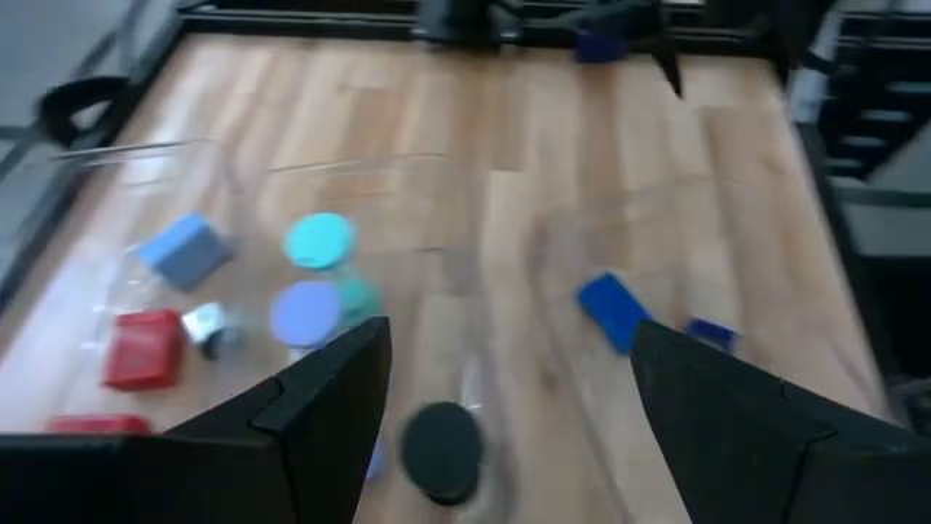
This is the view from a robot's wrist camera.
sideways and vertical correction to aim the gripper at the red plug block at pixel [143, 366]?
a) 255 mm to the left, 135 mm up
b) 255 mm to the right, 135 mm up
c) 255 mm to the left, 135 mm down
d) 255 mm to the right, 135 mm down
Answer: c)
Distance, please: fingertips to the blue block at pixel [613, 306].
a) 287 mm
b) 474 mm
Answer: a)
Along the viewing direction, how far away is the red plug block at pixel [143, 366]?
a) 106 mm
b) 158 mm
c) 349 mm
d) 235 mm
Answer: c)
